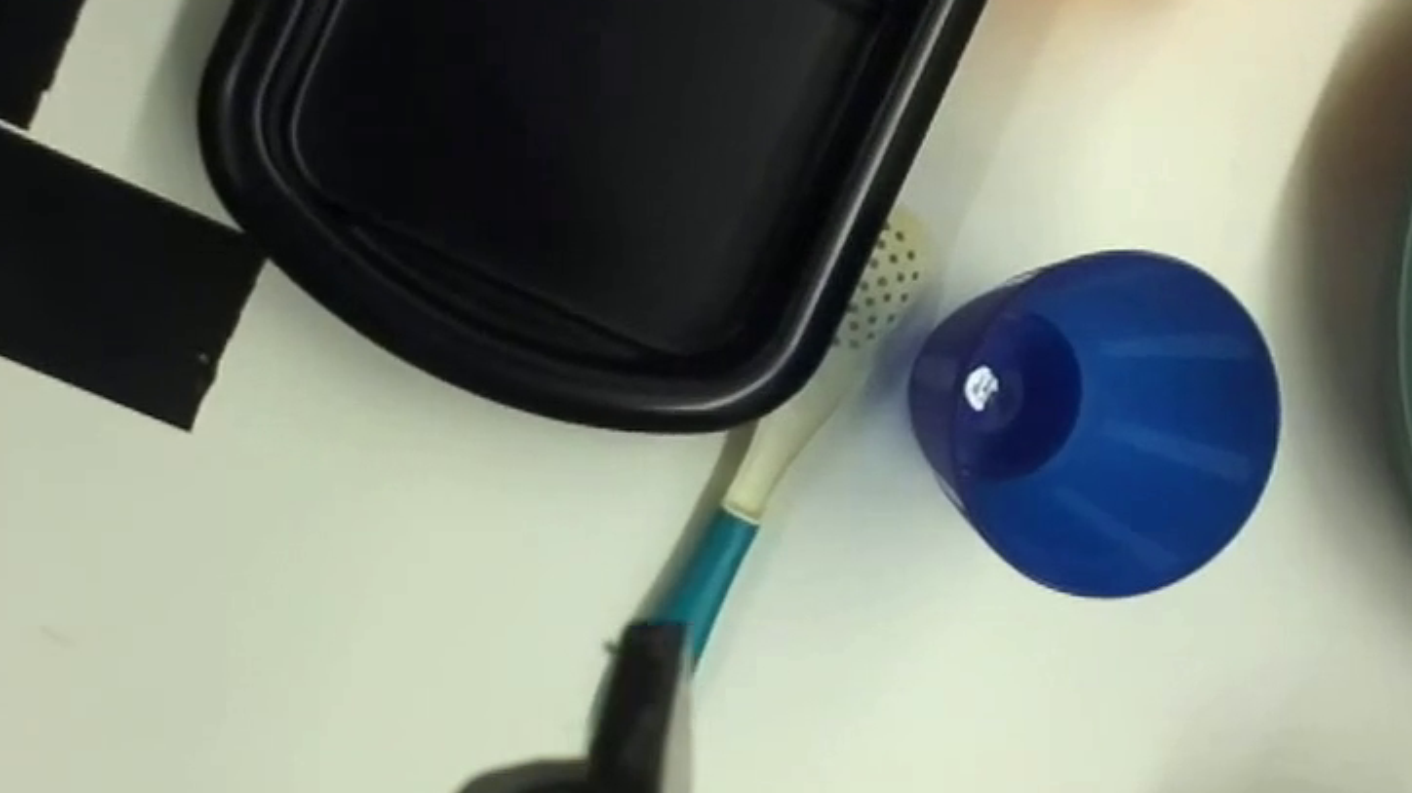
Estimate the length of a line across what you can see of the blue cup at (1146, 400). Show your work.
Real size ≈ 8.0 cm
Opposite edges: (955, 505), (1262, 338)
Size in pixels = √((1262 − 955)² + (505 − 338)²) = 349 px
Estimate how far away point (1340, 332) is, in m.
0.425
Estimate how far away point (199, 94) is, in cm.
31.7
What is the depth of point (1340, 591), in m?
0.439
